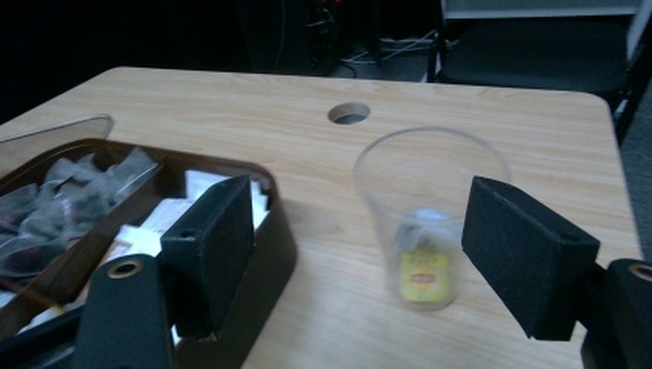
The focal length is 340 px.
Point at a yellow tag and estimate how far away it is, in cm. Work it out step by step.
Pixel: (425, 265)
Edge pixels: (400, 275), (448, 275)
Span in the image = 448 - 400 = 48 px
Physical span: about 2.5 cm
Depth = focal length * physical span / span in the image = 340 * 2.5 / 48 = 17.7 cm
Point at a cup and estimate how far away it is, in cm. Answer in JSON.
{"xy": [417, 166], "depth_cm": 19.2}
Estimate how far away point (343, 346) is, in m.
0.194
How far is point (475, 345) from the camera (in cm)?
18.3
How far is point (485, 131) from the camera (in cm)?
32.5
